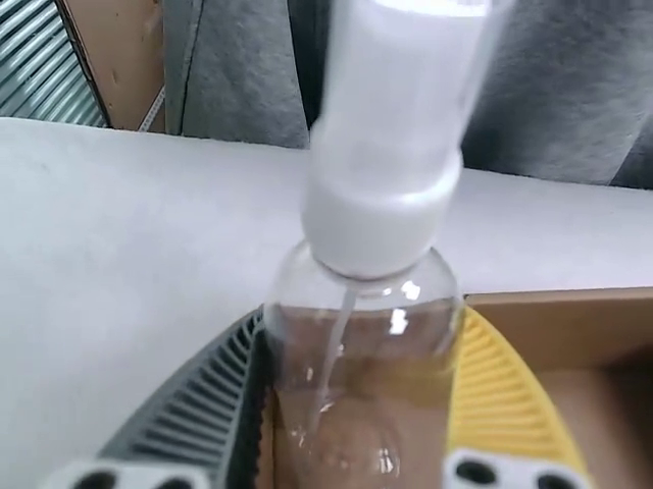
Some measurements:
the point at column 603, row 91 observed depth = 26.2 cm
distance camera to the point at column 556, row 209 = 23.0 cm
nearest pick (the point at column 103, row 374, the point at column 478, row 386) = the point at column 478, row 386
